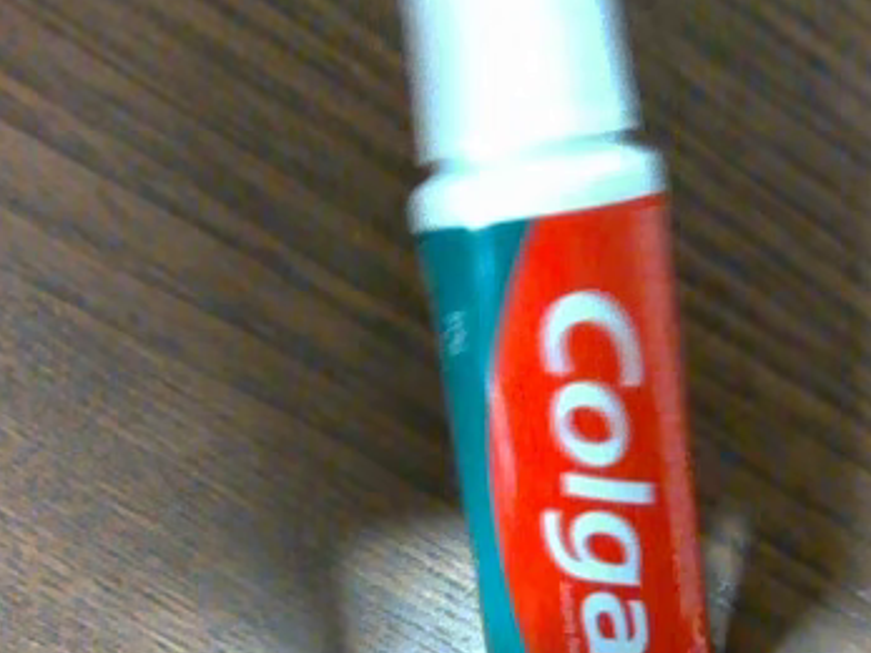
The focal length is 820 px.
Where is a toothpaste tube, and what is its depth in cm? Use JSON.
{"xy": [538, 199], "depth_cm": 6.8}
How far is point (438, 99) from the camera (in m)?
0.073
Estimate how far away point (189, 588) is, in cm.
9.8
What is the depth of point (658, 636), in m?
0.076
